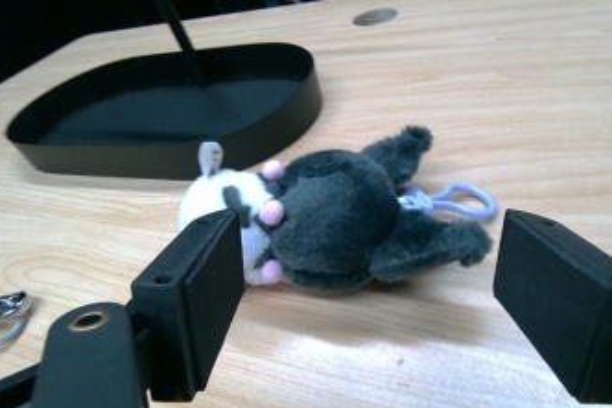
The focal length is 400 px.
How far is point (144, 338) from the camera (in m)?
0.067
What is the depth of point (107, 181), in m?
0.307
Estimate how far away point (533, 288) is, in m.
0.086
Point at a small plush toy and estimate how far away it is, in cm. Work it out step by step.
Position in the image: (336, 235)
Edges: (328, 149), (340, 289)
Size in the image = √((340 - 328)² + (289 - 149)²) = 141 px
Actual size ≈ 6.0 cm
Depth = focal length · actual size / size in the image = 400 · 6.0 / 141 = 17.0 cm
